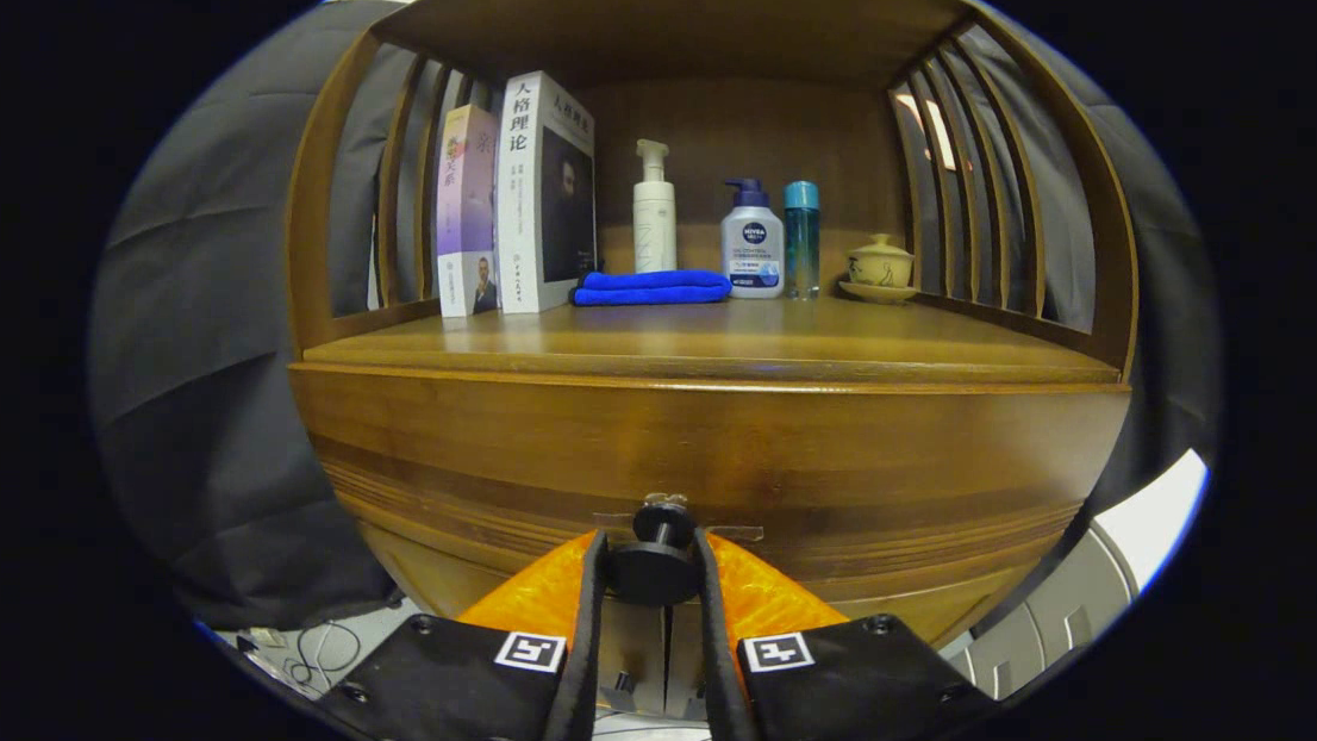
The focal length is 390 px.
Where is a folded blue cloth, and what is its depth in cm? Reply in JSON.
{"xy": [651, 286], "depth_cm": 32.7}
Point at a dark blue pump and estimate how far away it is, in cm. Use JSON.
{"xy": [753, 241], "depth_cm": 34.3}
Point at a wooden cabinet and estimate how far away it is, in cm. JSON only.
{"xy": [709, 450], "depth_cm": 14.6}
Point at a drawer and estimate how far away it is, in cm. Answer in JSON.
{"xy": [709, 497], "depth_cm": 15.2}
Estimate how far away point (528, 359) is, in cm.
15.7
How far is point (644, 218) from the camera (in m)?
0.36
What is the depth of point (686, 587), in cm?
11.4
